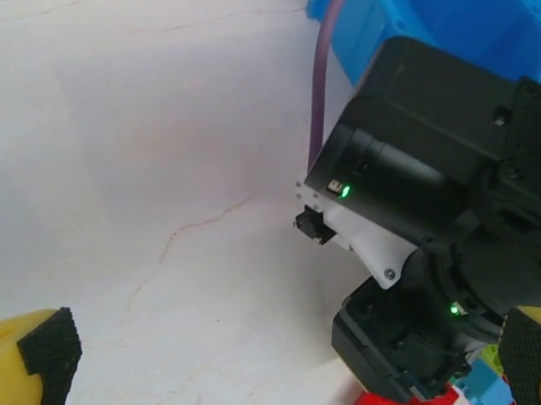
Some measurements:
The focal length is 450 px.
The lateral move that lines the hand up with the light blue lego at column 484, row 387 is 12.4 cm right.
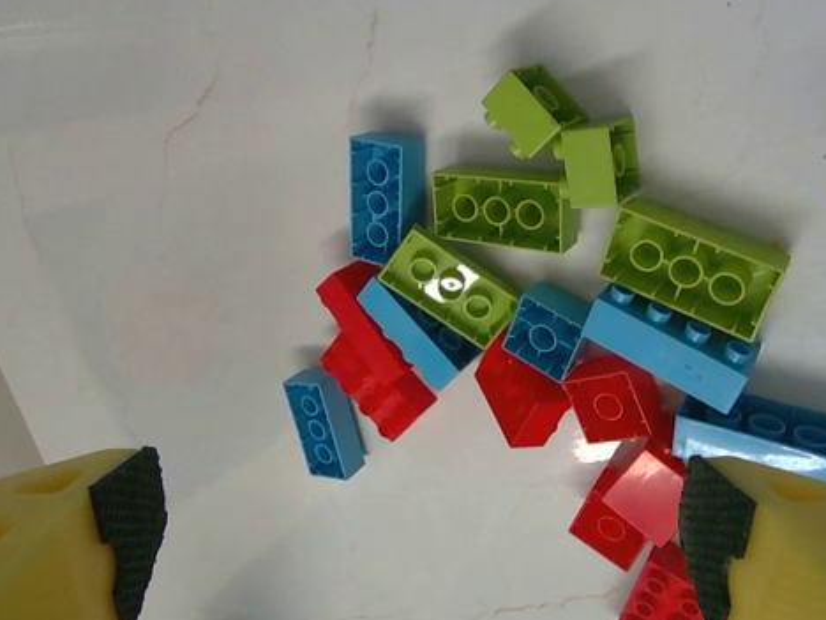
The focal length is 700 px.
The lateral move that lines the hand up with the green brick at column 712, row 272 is 11.2 cm right.
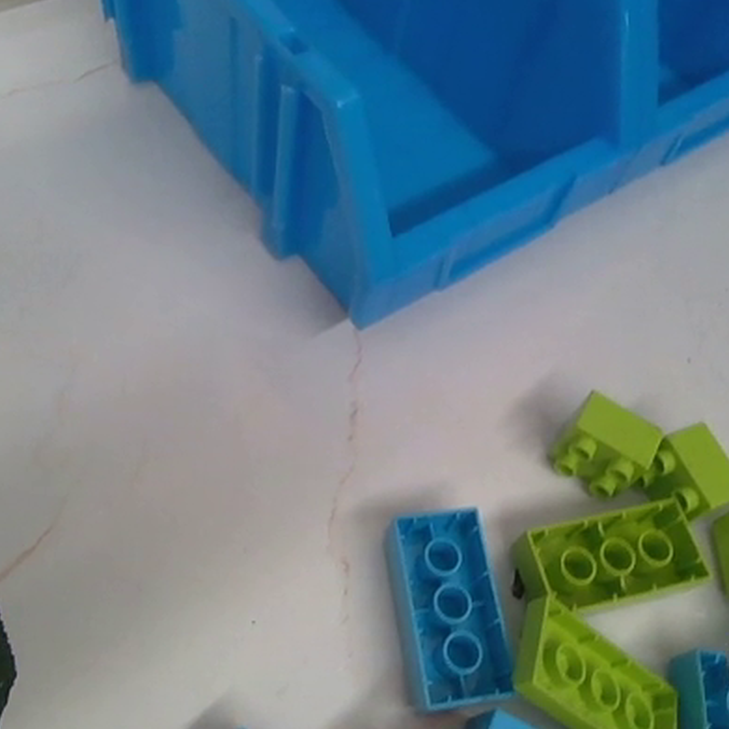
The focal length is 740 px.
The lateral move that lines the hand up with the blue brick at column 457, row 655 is 3.2 cm right.
